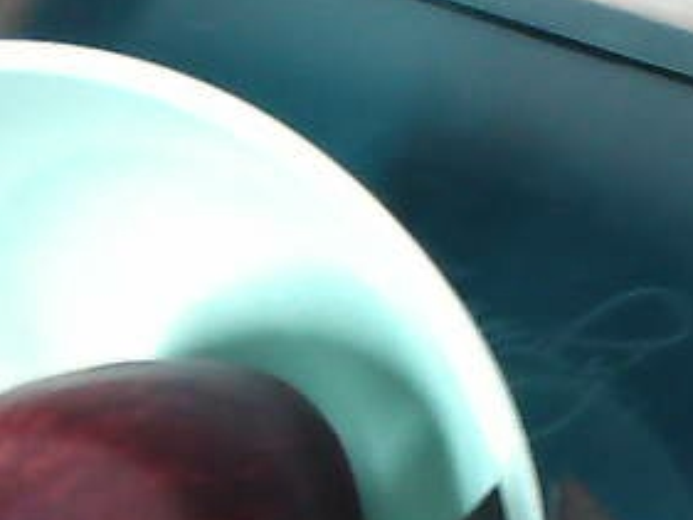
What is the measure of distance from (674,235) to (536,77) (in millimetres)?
49

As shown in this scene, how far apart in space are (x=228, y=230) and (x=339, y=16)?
13.8 cm

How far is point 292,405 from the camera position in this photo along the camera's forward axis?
139mm

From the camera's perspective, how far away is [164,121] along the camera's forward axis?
0.397 ft

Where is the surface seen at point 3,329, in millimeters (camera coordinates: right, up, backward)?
(-44, -9, -156)

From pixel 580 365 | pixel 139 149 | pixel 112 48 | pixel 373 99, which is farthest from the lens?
pixel 112 48

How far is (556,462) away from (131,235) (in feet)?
0.382

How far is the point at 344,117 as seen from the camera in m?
0.262

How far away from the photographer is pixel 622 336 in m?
0.229

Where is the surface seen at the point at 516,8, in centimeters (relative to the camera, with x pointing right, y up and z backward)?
(3.9, 5.8, -25.1)

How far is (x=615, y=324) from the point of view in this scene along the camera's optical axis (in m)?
0.231

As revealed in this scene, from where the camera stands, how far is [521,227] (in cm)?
24.2

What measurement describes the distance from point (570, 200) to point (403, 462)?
0.110 meters

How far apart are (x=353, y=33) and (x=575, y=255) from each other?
0.253 ft

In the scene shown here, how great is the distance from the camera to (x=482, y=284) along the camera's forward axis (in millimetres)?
242

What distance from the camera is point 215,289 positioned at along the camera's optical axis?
150 mm

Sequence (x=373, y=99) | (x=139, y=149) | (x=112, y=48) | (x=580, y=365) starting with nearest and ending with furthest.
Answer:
(x=139, y=149) → (x=580, y=365) → (x=373, y=99) → (x=112, y=48)

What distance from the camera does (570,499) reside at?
11.3 cm

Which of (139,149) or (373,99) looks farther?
(373,99)

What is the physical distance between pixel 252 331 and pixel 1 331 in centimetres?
3.2

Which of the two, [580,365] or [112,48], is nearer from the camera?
[580,365]

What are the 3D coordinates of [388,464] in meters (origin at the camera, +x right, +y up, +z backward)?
(0.006, -0.027, -0.149)

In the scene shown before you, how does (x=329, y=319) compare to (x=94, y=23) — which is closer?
(x=329, y=319)
